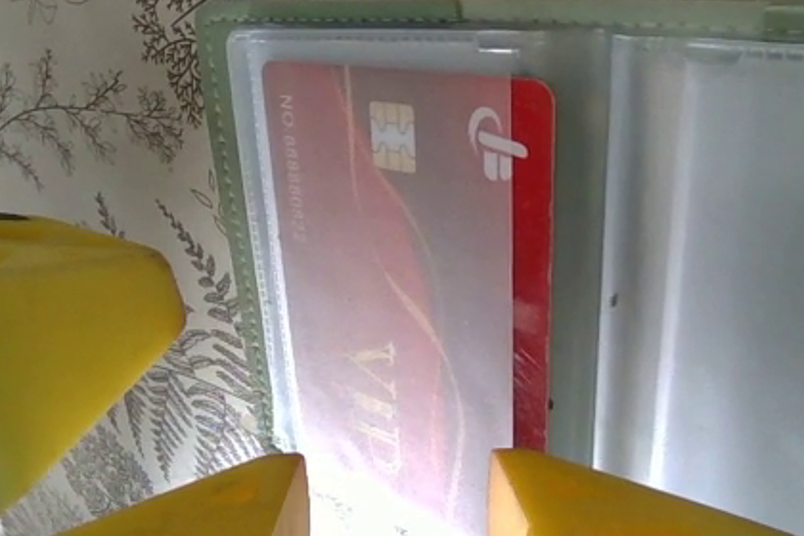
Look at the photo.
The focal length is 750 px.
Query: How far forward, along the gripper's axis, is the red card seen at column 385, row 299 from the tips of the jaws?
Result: The forward distance from the fingertips along the gripper's axis to the red card seen at column 385, row 299 is 0.042 metres.
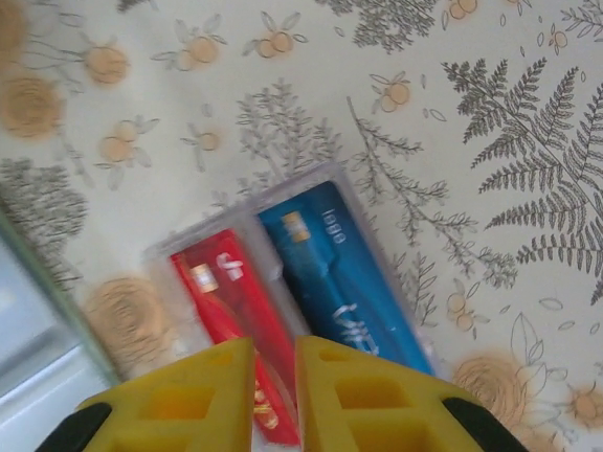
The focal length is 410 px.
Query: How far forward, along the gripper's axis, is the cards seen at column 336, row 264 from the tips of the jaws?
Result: The forward distance from the fingertips along the gripper's axis to the cards seen at column 336, row 264 is 0.049 metres.
